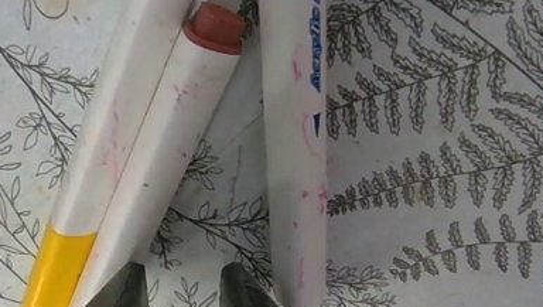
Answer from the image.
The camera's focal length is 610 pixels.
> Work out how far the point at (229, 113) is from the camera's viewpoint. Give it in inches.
5.4 in
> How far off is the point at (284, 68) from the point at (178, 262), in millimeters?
59 mm
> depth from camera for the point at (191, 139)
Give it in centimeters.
13.2 cm
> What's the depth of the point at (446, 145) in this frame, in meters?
0.135 m
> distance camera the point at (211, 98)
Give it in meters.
0.128 m
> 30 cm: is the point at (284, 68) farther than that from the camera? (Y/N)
N
